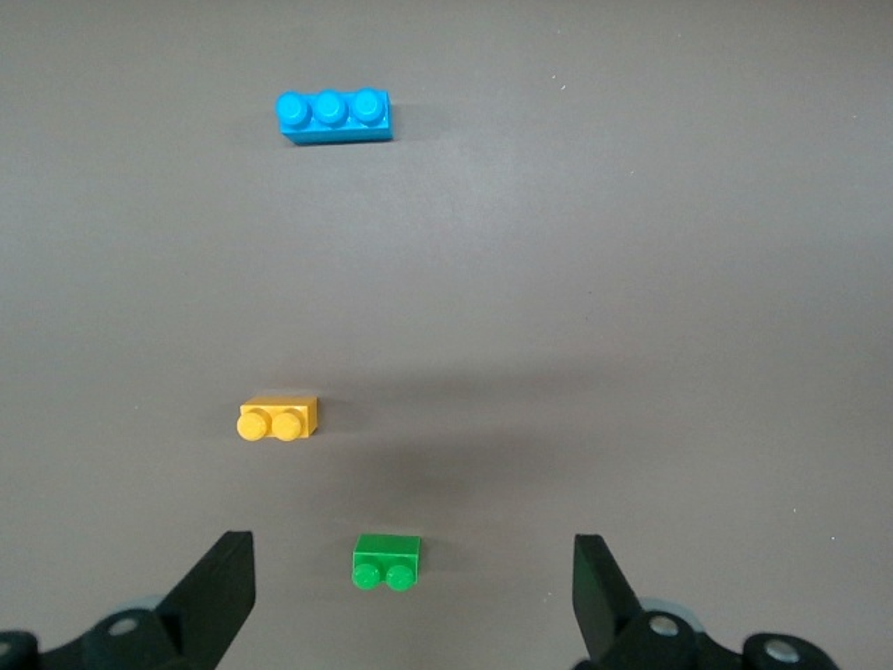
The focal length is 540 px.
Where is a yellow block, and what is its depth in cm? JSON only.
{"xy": [286, 418], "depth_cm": 48.1}
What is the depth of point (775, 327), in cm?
53.0
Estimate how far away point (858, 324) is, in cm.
53.0
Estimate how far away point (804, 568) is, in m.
0.57
